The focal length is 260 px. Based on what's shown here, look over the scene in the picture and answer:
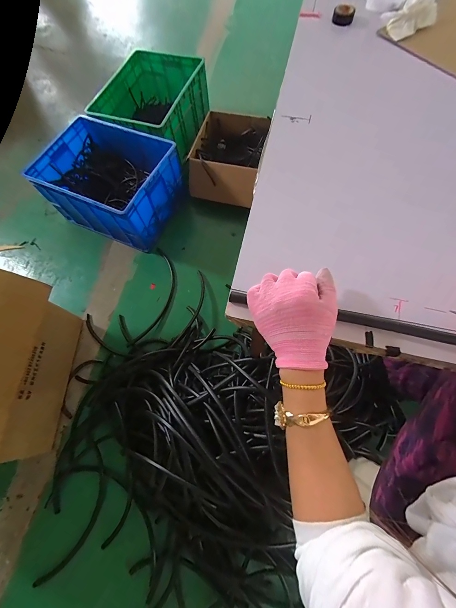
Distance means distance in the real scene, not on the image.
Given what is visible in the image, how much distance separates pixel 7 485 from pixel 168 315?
2.566 ft

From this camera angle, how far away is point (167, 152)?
1.076 m

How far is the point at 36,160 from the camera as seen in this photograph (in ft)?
3.620

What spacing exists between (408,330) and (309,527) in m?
0.240

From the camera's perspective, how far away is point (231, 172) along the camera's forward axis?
3.647ft

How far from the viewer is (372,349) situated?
1.061 ft

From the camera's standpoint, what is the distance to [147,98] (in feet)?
4.870

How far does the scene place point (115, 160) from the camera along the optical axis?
1.250 meters

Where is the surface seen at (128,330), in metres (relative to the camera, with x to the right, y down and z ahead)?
(-0.405, 0.107, 1.043)

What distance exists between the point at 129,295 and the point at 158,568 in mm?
907

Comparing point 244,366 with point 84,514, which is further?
point 84,514

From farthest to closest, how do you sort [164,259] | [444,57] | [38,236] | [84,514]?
[38,236], [164,259], [84,514], [444,57]

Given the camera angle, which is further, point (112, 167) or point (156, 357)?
point (112, 167)

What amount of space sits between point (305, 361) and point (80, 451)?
3.126ft

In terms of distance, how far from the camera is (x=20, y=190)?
1.415 metres

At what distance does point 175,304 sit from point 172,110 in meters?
0.929

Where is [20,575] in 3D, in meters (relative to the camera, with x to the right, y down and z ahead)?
(-0.616, 0.808, 0.766)

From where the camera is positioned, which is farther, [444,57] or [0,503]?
[0,503]

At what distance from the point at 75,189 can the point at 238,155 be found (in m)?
0.807

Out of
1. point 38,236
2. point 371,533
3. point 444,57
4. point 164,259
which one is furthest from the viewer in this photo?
point 38,236

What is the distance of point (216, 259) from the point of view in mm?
1177

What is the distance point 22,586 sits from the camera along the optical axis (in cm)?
75.6

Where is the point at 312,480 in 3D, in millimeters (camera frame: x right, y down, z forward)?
(90, 188, 274)
